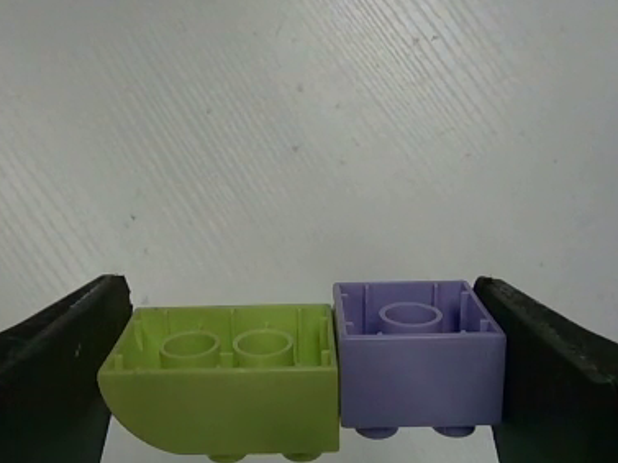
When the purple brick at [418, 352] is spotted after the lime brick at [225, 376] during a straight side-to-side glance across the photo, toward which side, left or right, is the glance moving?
right
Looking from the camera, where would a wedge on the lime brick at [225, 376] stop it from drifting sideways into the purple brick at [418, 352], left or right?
right
